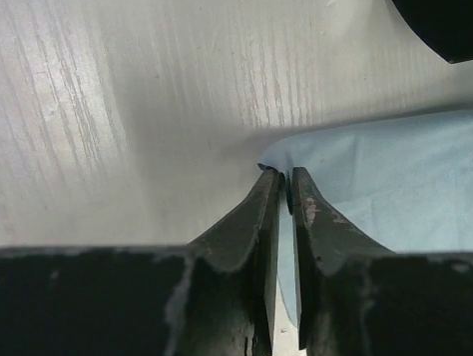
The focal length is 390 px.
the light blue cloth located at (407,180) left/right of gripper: right
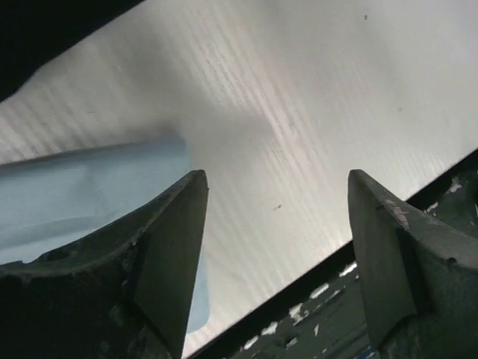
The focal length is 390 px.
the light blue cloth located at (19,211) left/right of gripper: left
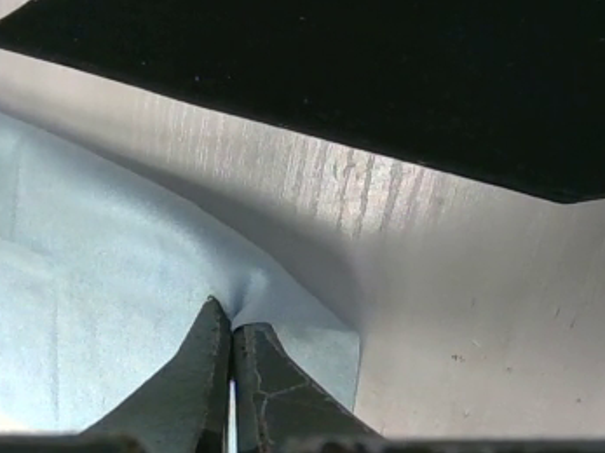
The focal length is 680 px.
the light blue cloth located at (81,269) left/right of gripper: left
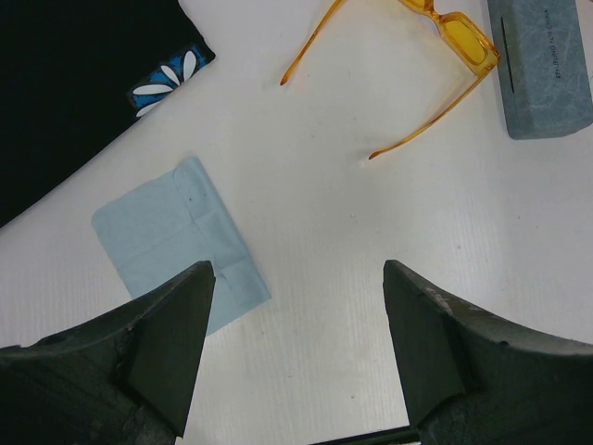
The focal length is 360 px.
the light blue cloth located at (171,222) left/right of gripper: left
